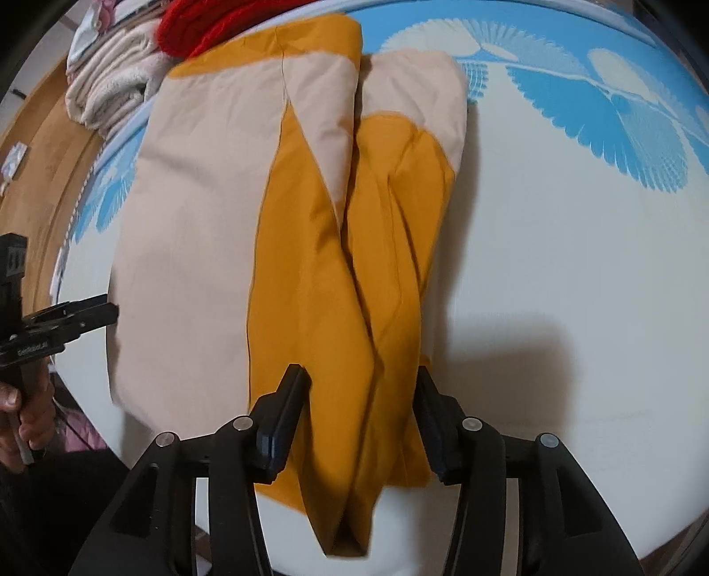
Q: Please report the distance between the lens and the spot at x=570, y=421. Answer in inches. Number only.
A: 4.6
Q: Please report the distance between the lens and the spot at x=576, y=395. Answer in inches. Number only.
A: 4.7
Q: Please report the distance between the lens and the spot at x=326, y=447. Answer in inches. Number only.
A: 3.6
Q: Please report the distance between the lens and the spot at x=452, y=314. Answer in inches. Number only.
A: 5.9
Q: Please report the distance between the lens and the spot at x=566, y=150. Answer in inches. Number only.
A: 5.6
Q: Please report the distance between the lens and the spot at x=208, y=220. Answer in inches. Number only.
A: 6.6
